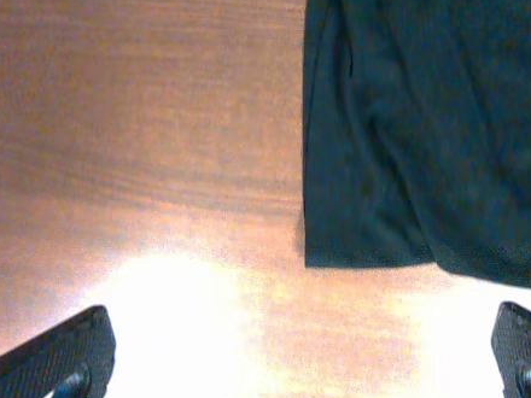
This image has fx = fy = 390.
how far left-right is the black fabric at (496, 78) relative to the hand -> Roughly 16.1 cm right for the black fabric at (496, 78).
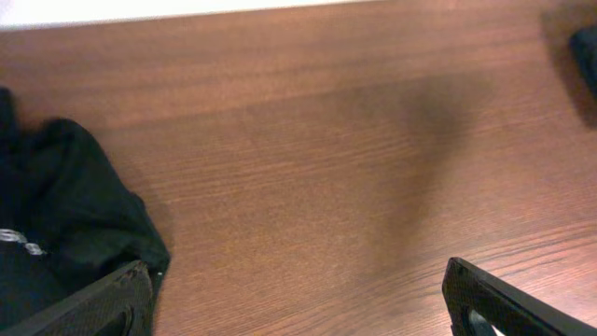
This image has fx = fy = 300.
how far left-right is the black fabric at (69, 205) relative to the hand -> Roughly 20.9 cm left for the black fabric at (69, 205).
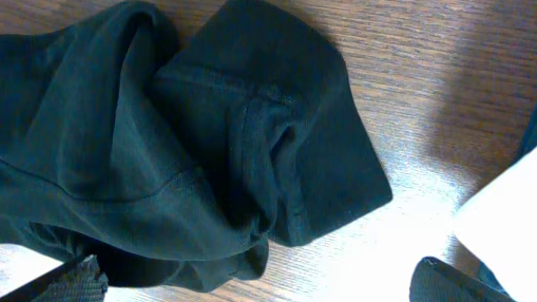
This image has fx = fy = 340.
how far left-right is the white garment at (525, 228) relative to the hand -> Roughly 11.9 cm right for the white garment at (525, 228).
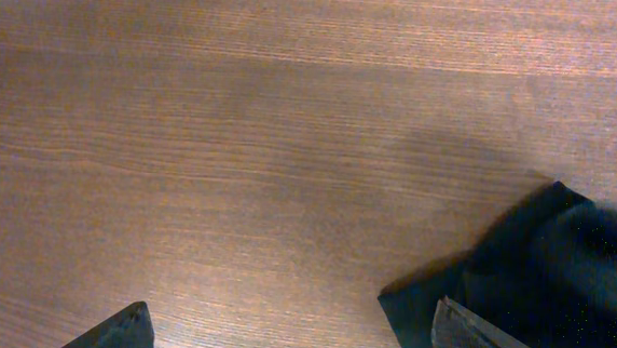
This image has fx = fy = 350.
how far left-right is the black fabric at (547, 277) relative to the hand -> Roughly 19.5 cm right for the black fabric at (547, 277).
